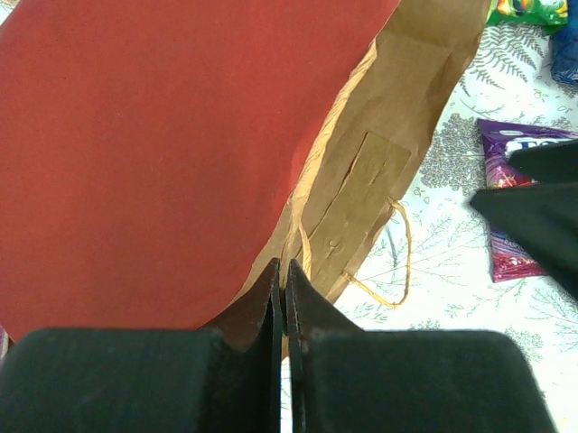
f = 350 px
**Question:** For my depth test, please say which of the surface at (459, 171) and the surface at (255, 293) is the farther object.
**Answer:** the surface at (459, 171)

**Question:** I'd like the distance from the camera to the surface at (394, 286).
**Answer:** roughly 0.359 meters

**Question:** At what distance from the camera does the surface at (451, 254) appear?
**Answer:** roughly 0.367 meters

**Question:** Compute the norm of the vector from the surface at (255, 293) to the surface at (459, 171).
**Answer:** roughly 0.340 meters

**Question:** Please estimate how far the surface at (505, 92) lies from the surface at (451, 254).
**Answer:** roughly 0.194 meters

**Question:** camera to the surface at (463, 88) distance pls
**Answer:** roughly 0.382 meters

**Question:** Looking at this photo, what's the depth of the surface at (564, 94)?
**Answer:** roughly 0.394 meters

